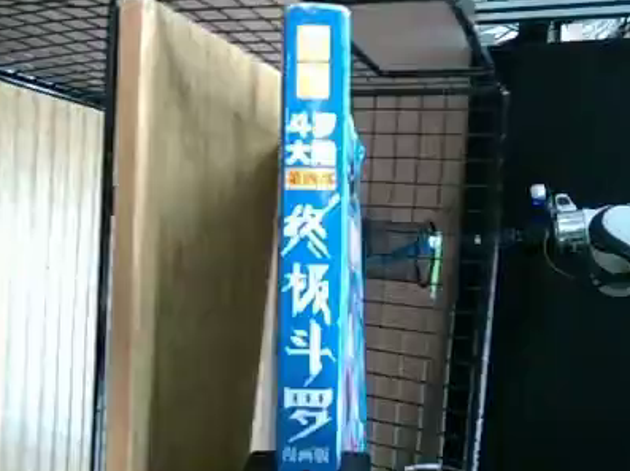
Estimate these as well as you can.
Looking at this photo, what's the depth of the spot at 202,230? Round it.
About 23 centimetres.
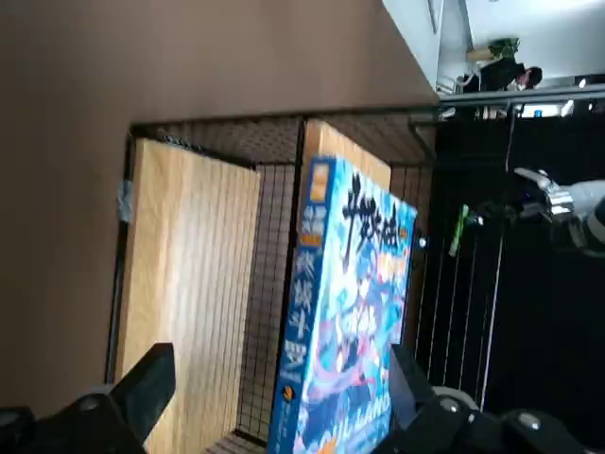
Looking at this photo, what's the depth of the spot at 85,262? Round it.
About 25 centimetres.
